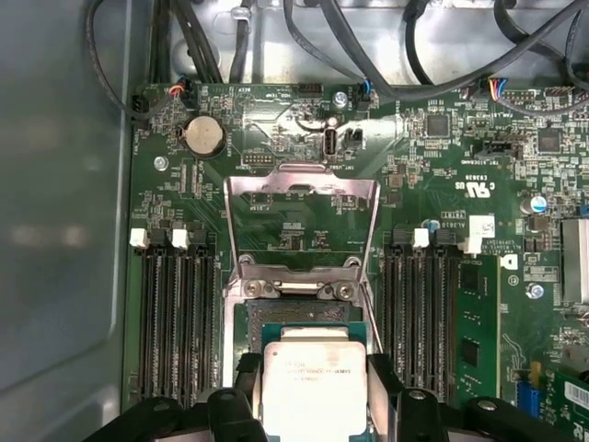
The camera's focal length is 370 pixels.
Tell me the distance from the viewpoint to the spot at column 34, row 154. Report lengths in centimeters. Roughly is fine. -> 13 cm.
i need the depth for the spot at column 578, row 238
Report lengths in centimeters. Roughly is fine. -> 18 cm.
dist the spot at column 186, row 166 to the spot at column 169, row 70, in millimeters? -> 64 mm.
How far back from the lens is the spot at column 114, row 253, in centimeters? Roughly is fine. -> 18 cm.
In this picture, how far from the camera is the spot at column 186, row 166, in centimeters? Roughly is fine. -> 19 cm.
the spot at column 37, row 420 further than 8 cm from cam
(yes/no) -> Yes.
